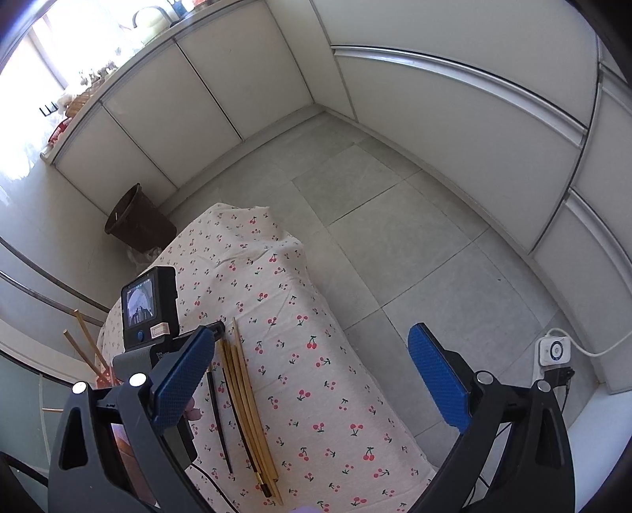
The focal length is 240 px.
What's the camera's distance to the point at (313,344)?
Approx. 11.3 inches
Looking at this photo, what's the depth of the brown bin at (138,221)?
Approx. 32.0 inches
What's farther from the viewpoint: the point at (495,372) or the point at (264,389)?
The point at (495,372)
